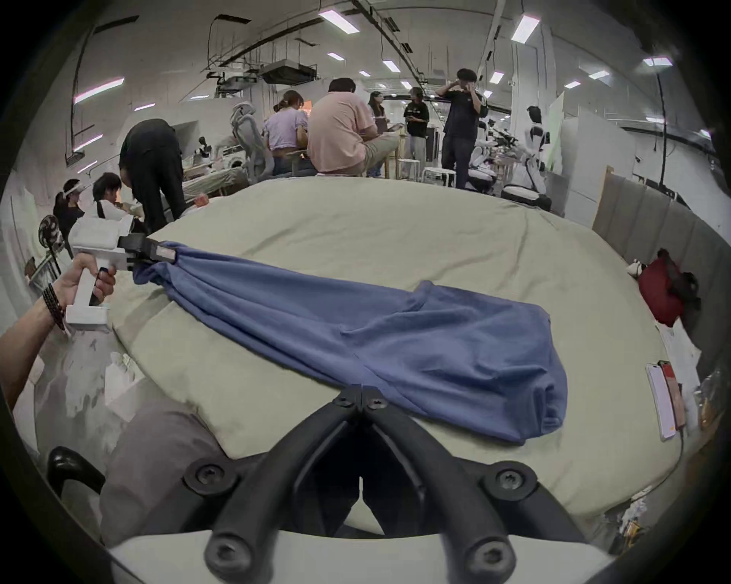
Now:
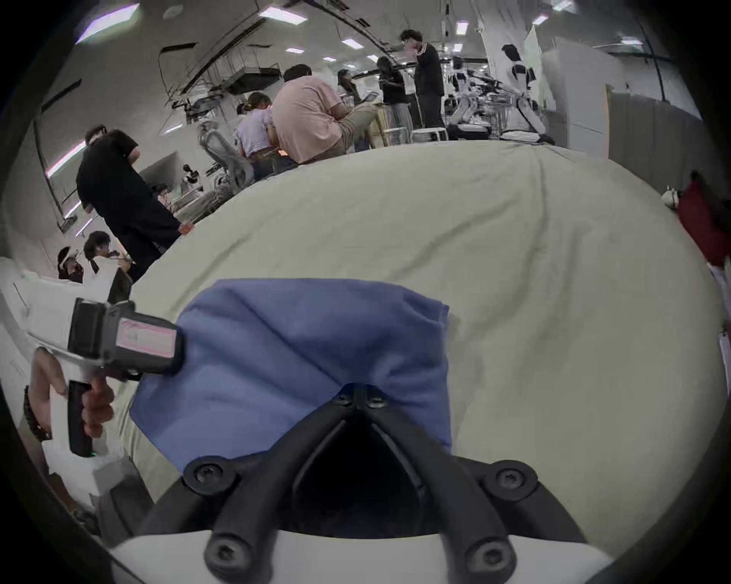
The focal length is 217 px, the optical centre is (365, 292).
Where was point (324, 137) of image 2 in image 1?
[350, 155]
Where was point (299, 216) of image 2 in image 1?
[342, 225]
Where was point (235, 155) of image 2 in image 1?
[261, 145]
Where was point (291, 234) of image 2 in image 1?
[339, 238]
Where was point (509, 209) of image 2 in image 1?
[493, 258]
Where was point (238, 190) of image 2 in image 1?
[255, 179]
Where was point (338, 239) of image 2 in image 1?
[380, 252]
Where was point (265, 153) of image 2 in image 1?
[289, 152]
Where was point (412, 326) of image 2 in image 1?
[438, 303]
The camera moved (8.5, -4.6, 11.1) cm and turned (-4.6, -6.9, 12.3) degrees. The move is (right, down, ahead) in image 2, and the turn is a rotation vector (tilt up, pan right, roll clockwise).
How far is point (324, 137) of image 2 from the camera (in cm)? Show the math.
Match in image 1: (350, 155)
Lens distortion: too large to triangulate
Depth ≈ 107.0 cm
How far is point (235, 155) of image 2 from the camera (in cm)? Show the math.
Match in image 1: (261, 145)
Lens distortion: too large to triangulate
Depth ≈ 123.2 cm
